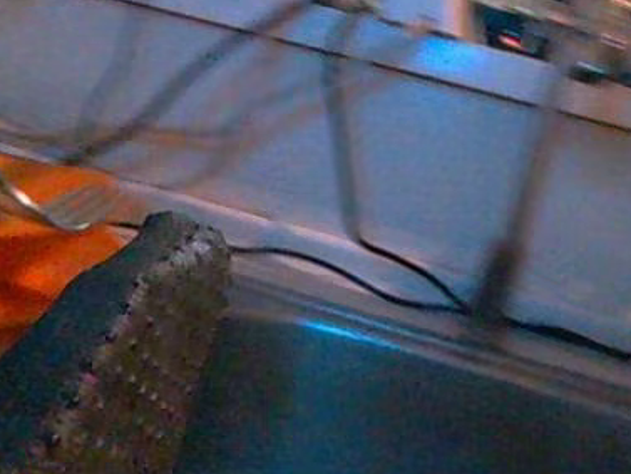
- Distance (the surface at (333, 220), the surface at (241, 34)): 7.0 inches
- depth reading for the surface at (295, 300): 21.7 inches
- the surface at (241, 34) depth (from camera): 22.6 inches
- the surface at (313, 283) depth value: 23.1 inches
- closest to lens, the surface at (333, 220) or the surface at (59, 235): the surface at (59, 235)
